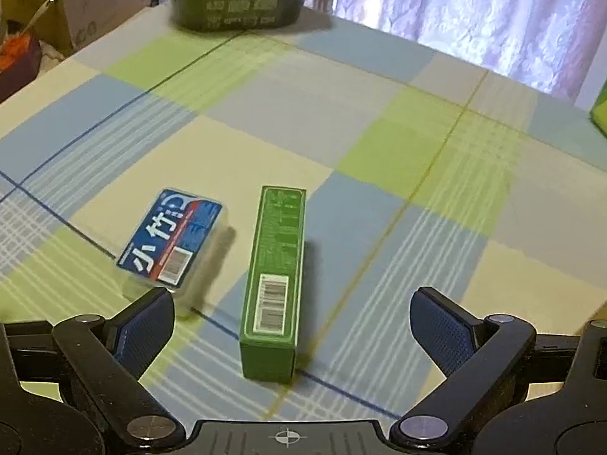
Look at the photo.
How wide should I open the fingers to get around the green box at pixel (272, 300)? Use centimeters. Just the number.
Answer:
3.0
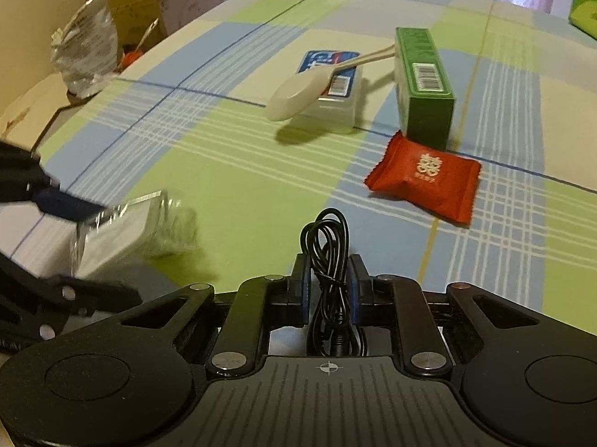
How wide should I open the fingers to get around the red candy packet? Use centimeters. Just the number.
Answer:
3.7
